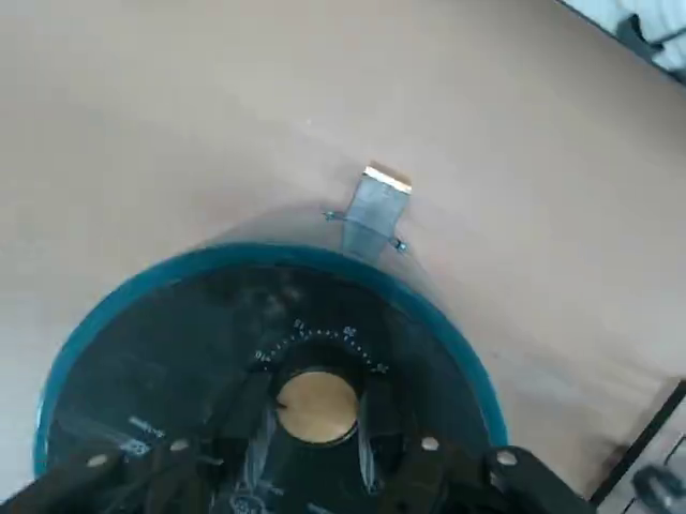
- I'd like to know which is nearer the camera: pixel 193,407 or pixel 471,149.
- Pixel 193,407
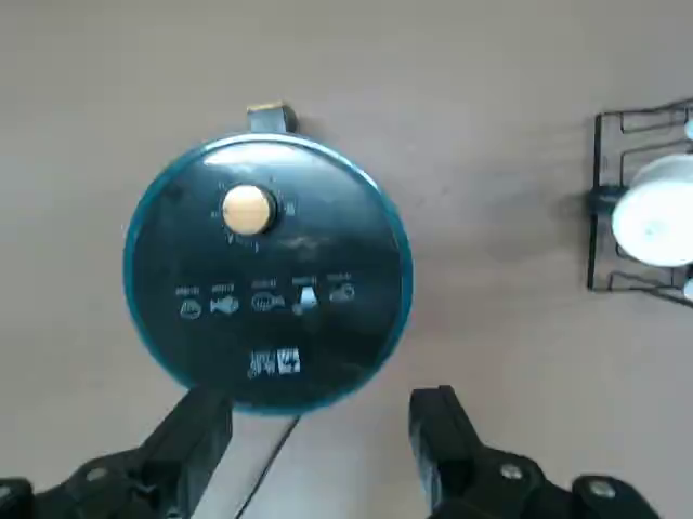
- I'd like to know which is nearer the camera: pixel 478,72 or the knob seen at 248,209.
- The knob seen at 248,209
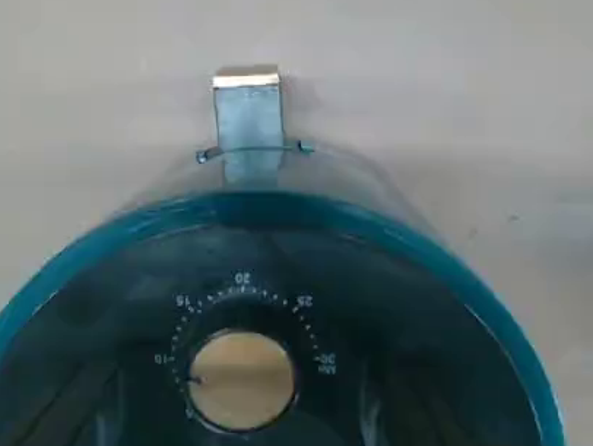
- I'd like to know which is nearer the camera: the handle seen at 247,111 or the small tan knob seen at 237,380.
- The small tan knob
